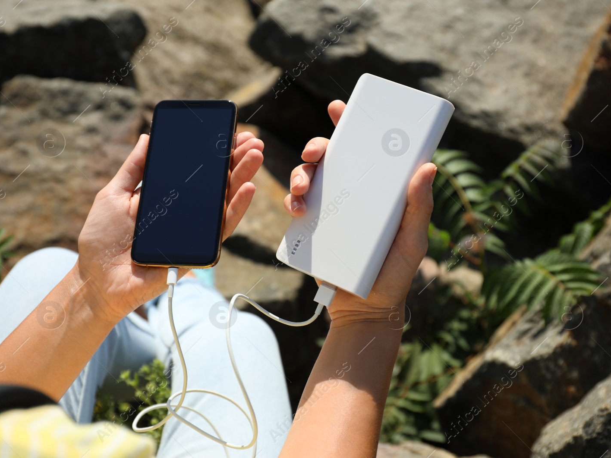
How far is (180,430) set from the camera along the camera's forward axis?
163cm

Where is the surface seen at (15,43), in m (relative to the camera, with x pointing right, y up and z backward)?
(-2.09, 1.34, -3.41)

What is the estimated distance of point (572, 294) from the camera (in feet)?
6.56

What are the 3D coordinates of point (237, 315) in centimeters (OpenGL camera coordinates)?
(-28, -35, -191)

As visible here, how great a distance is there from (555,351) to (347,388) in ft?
4.19

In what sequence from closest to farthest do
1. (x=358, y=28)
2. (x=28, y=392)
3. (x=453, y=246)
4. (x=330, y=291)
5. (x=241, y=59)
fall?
1. (x=28, y=392)
2. (x=330, y=291)
3. (x=453, y=246)
4. (x=358, y=28)
5. (x=241, y=59)

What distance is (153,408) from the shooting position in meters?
1.47

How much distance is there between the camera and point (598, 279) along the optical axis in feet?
6.63

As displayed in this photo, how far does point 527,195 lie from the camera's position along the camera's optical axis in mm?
3248

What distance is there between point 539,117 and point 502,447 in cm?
198

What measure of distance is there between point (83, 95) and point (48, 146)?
44 centimetres

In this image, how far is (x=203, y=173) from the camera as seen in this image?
1487 millimetres

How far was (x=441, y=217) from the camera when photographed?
3.56m

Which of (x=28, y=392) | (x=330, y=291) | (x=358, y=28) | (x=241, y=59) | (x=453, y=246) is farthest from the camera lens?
(x=241, y=59)

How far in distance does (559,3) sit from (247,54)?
2.64 m

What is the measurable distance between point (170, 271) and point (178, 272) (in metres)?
0.07

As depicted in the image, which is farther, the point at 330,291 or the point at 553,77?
the point at 553,77

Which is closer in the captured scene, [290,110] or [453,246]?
[453,246]

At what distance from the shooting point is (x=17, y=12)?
351 centimetres

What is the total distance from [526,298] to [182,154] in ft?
5.28

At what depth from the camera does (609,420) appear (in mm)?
1493

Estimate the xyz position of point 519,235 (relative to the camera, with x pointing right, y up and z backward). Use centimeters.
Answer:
(155, -5, -339)

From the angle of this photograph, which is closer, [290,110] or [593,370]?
[593,370]
